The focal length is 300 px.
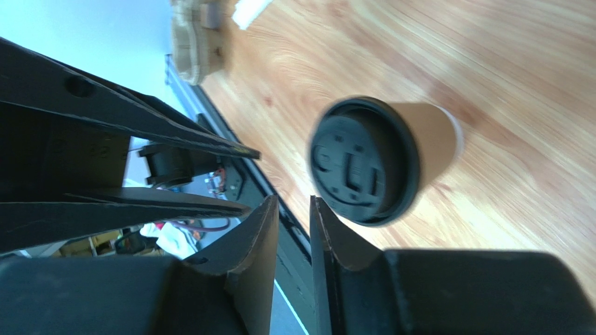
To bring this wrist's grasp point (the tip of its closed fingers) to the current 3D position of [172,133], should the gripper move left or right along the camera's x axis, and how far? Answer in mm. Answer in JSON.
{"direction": "left", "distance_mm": 53}

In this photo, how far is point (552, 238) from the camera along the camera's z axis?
0.203 metres

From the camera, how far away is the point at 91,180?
0.500ft

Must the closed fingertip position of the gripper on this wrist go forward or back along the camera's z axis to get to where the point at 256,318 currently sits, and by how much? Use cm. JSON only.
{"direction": "back", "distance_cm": 6.7}

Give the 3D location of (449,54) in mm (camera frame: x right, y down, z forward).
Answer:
(118, -85, 226)

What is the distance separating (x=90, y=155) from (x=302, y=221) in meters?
0.322

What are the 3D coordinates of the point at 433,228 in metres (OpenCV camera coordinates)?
(0.127, 0.057, 0.273)

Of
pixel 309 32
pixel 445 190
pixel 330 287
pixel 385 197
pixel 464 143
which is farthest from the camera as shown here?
pixel 309 32

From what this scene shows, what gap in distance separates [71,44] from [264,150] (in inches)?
18.96

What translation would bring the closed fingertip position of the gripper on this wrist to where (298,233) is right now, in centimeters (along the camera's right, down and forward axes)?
(0.7, 8.6, 31.3)

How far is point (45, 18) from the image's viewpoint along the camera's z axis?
55.5 cm

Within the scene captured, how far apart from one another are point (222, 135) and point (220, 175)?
0.081 metres

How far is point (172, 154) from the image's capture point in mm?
515

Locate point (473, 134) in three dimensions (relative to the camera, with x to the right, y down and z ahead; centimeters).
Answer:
(13.7, -2.4, 22.7)

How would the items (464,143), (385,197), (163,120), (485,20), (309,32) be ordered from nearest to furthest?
(163,120)
(385,197)
(485,20)
(464,143)
(309,32)

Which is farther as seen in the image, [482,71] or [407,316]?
[482,71]

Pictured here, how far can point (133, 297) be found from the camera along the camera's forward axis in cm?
3.1

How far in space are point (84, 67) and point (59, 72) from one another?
26.88 inches

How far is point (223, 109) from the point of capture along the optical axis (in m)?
0.560

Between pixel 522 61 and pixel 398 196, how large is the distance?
122 mm

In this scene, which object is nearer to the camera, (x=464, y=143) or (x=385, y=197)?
(x=385, y=197)

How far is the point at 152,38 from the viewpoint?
2.252 ft

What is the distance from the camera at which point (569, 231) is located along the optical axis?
0.639 ft

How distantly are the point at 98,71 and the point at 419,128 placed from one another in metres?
0.739

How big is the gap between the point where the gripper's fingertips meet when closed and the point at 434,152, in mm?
101

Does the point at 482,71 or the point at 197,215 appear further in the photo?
the point at 482,71

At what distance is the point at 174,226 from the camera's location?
2.921 ft
